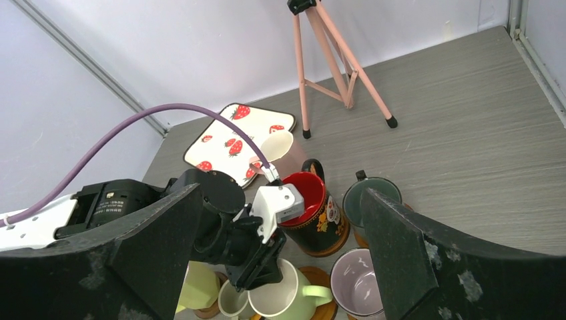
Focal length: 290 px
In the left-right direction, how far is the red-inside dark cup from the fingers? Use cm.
3.8 to the right
